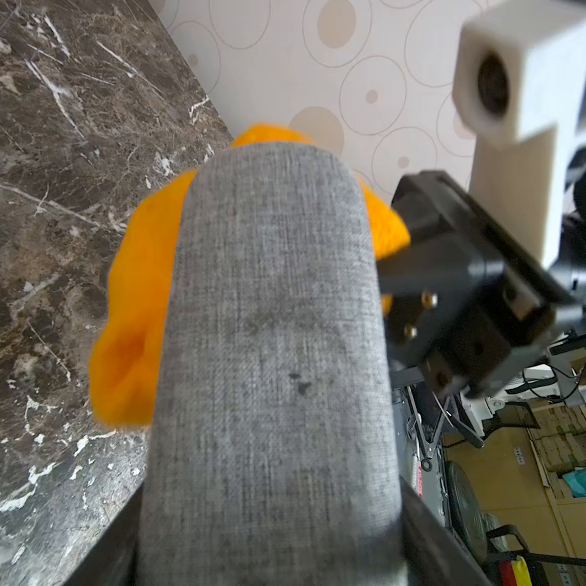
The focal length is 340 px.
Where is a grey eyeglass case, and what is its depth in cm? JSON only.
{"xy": [274, 340], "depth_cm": 8.2}
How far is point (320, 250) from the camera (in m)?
0.09
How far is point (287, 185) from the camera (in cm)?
9.9
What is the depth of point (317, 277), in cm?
8.8
